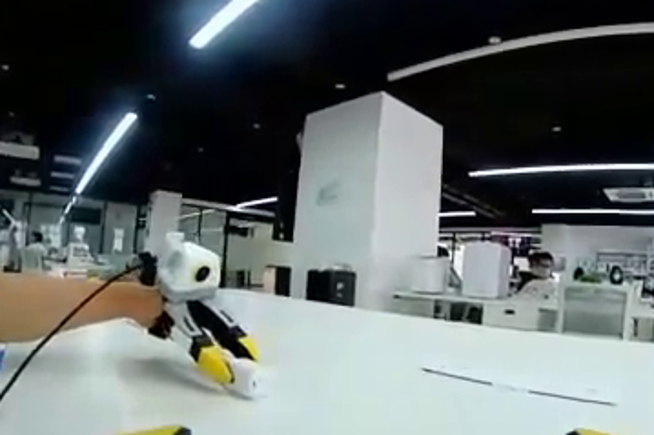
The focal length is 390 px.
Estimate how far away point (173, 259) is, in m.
0.42
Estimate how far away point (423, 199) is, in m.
3.73
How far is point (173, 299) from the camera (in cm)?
42.6
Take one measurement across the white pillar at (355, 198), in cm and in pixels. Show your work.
True span ~ 144.0 cm
Edge pixels: (297, 193), (438, 206)
Span in the image = sqrt((438 - 297)**2 + (206 - 193)**2) = 142 px
